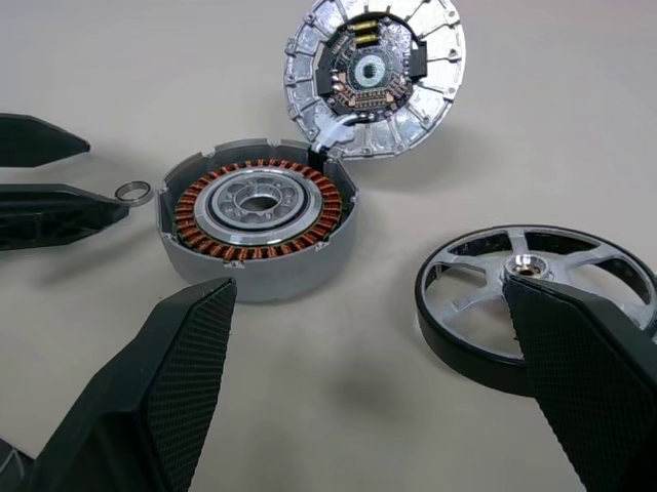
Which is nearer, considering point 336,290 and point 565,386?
point 565,386

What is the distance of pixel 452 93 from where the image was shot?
0.189 m

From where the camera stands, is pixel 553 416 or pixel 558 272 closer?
pixel 553 416

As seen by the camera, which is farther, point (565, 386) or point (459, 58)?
point (459, 58)

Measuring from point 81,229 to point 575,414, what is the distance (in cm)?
20.8

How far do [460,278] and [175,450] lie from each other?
14.1 cm

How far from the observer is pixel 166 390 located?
0.063m

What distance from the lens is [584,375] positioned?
0.235 feet

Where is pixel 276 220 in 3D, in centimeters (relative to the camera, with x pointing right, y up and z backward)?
(-2.2, 1.2, -17.9)

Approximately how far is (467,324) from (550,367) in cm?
8.5

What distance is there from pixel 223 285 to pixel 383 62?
6.21 inches

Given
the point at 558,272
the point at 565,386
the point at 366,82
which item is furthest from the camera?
the point at 366,82

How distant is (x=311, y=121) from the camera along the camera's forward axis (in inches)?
8.41

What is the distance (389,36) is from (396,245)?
0.104m

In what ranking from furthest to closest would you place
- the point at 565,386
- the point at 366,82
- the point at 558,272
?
the point at 366,82 > the point at 558,272 > the point at 565,386

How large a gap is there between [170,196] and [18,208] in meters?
0.062

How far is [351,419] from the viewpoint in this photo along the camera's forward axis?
13.7cm

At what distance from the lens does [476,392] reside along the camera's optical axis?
14.4 centimetres

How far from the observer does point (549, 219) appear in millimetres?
211

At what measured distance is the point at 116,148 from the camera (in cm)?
26.5

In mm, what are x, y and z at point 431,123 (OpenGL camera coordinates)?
(50, 59, -193)

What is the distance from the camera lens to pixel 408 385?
5.80 inches

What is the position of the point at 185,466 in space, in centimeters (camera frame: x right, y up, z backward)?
(-2.5, -3.8, -7.0)
